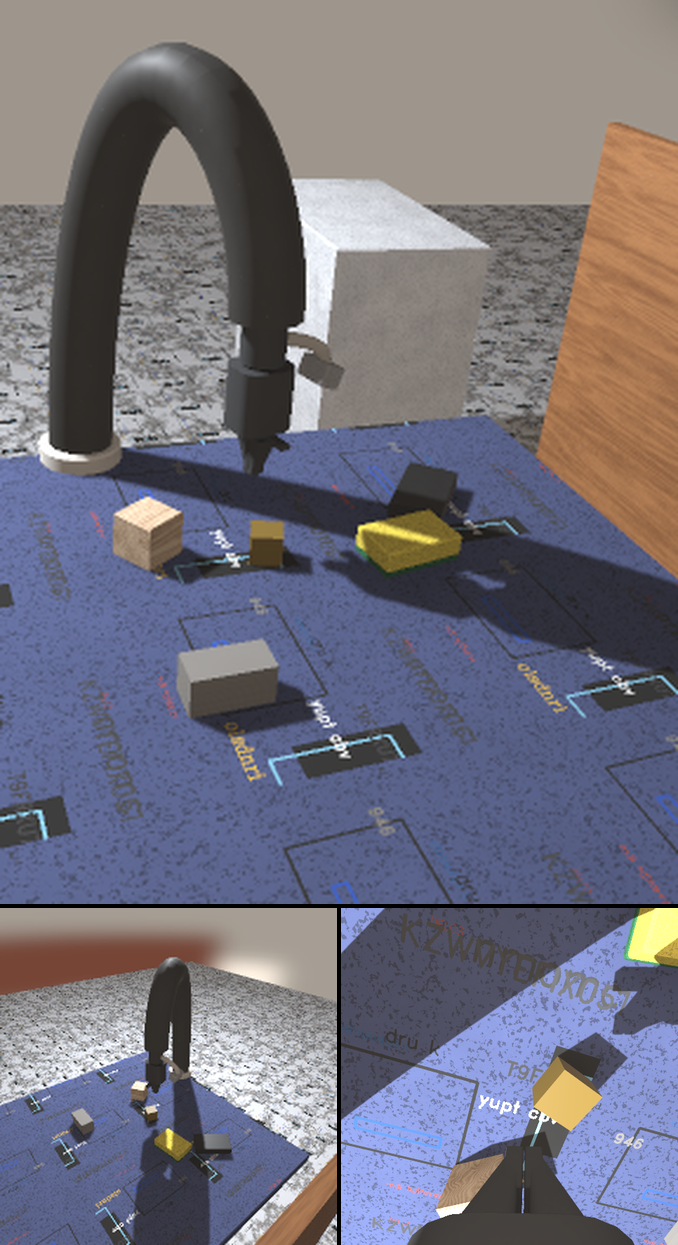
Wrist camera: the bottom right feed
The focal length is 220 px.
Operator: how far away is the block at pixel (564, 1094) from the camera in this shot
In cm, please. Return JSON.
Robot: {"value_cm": 14.2}
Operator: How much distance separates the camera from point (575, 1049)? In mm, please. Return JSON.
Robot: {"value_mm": 164}
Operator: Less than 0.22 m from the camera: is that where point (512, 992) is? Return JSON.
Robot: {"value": true}
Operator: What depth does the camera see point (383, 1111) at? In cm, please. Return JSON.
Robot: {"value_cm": 19.4}
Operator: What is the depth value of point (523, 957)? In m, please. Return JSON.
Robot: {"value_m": 0.145}
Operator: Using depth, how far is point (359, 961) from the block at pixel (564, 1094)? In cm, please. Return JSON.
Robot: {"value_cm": 16.0}
